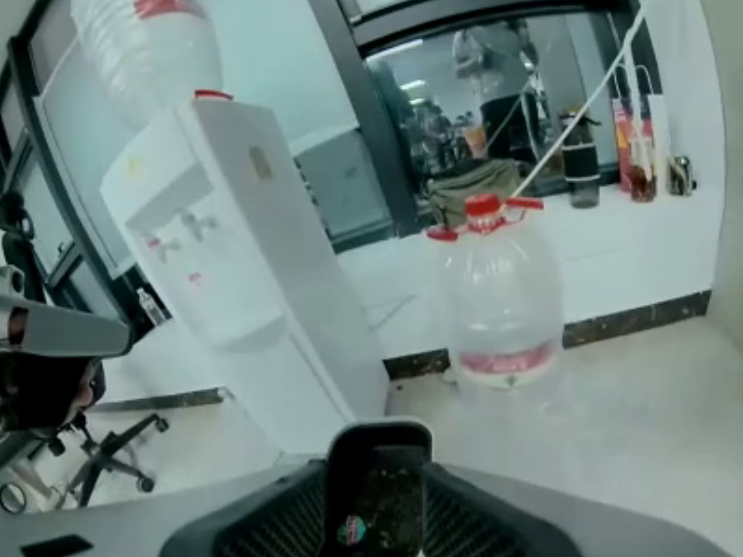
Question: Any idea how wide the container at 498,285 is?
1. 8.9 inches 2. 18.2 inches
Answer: 1.

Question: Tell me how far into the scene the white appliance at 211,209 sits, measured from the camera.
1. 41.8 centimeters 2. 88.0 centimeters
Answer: 1.

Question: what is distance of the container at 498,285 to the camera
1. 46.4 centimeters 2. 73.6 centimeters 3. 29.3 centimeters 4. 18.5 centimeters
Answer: 1.

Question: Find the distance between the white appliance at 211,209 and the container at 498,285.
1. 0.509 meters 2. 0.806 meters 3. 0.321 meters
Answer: 1.

